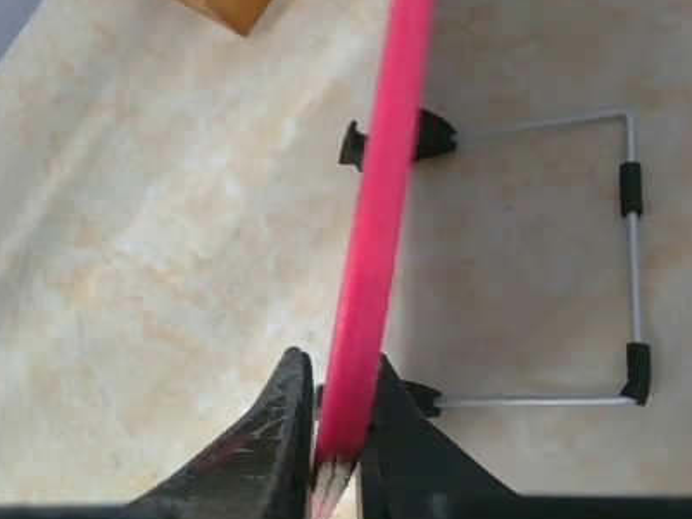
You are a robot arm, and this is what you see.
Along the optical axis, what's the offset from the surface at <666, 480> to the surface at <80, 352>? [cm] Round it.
26 cm

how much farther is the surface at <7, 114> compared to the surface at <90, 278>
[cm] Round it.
17 cm

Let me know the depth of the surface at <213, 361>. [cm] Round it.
49 cm

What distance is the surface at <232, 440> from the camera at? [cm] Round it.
10 cm

